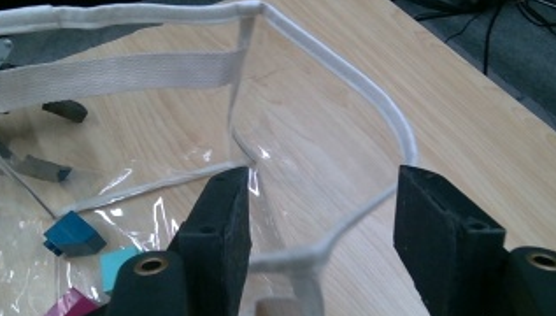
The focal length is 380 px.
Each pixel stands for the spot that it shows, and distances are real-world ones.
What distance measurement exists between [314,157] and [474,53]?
4.331ft

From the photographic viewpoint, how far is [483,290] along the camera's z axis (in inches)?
2.79

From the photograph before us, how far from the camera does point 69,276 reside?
1.090 ft

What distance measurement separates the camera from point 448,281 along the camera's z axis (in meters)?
0.073

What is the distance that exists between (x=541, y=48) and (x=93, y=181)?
66.23 inches

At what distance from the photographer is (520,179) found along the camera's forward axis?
15.32 inches

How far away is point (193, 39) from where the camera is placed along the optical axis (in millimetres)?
508

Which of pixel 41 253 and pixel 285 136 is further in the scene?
pixel 285 136

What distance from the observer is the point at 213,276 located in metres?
0.072

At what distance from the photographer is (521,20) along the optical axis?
1555mm

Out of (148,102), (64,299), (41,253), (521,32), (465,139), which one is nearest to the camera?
(64,299)

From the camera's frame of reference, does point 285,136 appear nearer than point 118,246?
No

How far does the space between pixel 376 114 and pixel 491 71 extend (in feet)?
3.944

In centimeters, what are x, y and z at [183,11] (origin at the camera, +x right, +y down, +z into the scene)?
(-5.2, -8.1, 21.5)

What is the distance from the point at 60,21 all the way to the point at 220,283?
201 millimetres

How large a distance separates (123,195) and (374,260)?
246 millimetres

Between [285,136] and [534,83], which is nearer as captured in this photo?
[285,136]

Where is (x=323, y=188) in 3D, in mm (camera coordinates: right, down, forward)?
(46, 31, 382)

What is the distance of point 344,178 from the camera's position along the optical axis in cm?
38.9

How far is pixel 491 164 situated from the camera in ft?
1.312

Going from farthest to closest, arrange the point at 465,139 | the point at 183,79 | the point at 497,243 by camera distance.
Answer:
the point at 465,139 → the point at 183,79 → the point at 497,243

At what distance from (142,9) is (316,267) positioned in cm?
17.0

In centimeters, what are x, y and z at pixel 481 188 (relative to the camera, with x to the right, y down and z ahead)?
(20.9, 3.2, 38.3)
